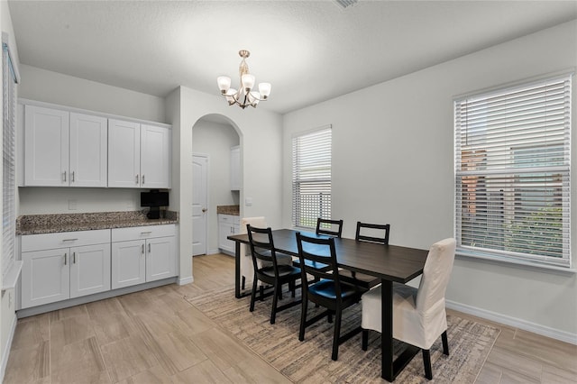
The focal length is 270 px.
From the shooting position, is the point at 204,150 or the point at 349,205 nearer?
the point at 349,205

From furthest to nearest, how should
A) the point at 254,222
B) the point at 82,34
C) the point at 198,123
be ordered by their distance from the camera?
the point at 198,123, the point at 254,222, the point at 82,34

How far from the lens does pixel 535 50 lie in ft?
8.66

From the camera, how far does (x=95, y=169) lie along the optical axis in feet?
11.7

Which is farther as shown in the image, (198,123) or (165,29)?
(198,123)

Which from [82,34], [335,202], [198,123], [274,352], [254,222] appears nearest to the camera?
[274,352]

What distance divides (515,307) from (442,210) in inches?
45.3

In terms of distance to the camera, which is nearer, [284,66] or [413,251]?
[413,251]

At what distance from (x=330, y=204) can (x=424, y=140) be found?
1.74m

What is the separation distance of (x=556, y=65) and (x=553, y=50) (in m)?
0.15

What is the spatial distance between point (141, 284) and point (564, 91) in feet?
17.0

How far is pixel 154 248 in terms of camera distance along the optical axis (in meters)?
3.83

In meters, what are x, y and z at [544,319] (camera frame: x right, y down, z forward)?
(2.41, 1.20, 2.59)

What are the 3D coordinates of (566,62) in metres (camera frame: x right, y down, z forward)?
(2.52, -1.17, 2.49)

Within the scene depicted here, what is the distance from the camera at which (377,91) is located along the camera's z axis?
12.7 ft

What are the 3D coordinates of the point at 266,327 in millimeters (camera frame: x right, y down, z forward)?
(-218, 1342, 2719)

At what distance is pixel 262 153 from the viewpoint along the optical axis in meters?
5.06

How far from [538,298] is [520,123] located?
170cm

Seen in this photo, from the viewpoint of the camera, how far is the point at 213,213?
591 cm

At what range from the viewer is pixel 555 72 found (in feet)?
8.28

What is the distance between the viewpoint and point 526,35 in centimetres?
269

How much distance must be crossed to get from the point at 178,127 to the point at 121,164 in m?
0.92

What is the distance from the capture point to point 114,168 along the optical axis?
12.2 ft
